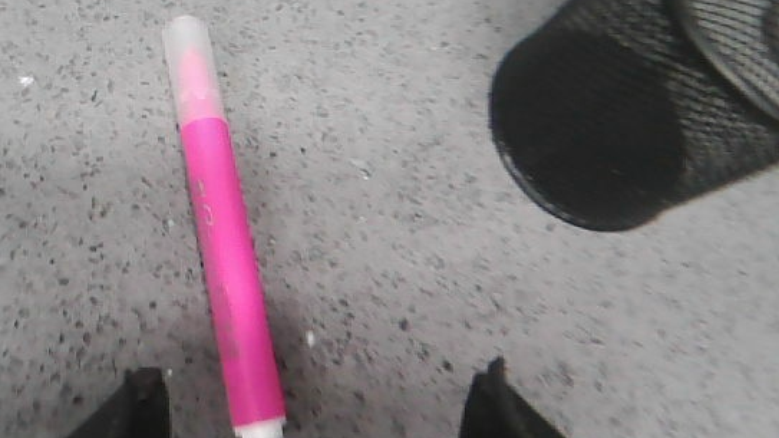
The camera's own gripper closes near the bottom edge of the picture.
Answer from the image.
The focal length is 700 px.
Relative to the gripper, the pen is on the left.
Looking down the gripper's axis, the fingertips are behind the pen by 10.0cm.
